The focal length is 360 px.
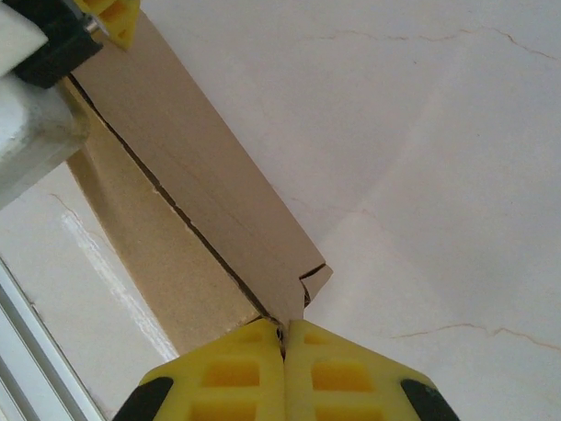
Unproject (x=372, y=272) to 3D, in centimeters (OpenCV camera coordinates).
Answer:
(7.5, 5.0, 29.3)

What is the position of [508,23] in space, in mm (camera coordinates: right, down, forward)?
(208, -171, 326)

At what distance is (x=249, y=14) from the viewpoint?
0.335 m

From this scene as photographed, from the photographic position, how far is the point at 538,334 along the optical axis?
0.281 m

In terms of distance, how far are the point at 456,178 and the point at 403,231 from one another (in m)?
0.065

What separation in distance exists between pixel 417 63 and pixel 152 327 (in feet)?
1.057

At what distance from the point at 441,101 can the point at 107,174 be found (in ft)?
0.942

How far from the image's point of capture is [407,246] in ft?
0.969

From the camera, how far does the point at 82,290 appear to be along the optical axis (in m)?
0.296

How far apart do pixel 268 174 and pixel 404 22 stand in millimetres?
190

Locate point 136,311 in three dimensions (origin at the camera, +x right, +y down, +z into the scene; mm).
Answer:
(-117, 82, 292)

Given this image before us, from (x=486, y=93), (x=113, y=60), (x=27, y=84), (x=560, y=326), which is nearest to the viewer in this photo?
(x=27, y=84)

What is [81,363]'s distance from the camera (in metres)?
0.286

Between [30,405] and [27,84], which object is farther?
[30,405]

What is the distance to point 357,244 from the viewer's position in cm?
29.7

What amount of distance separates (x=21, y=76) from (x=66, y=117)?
0.53 inches

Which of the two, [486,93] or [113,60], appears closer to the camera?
[113,60]

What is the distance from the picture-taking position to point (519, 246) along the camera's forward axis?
293 mm

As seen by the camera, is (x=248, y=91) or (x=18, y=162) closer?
(x=18, y=162)

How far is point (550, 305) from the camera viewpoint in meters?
0.284

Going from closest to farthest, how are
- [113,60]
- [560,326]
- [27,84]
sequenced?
1. [27,84]
2. [113,60]
3. [560,326]

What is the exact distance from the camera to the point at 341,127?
31.4 cm

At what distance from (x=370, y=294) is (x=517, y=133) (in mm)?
189
